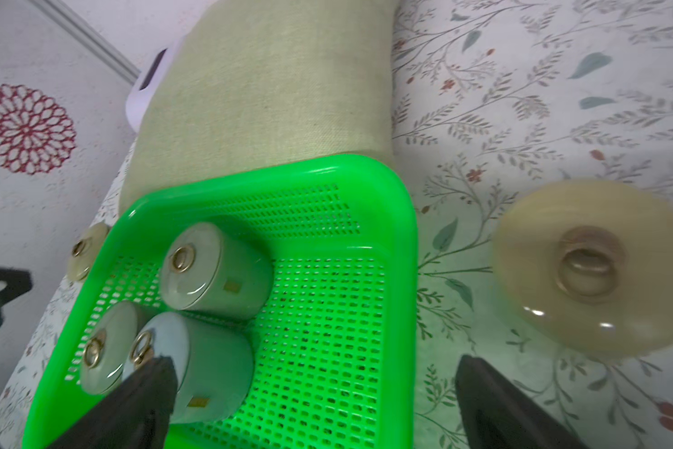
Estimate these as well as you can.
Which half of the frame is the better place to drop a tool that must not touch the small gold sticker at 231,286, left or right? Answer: Right
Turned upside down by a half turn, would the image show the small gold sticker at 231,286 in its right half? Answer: Yes
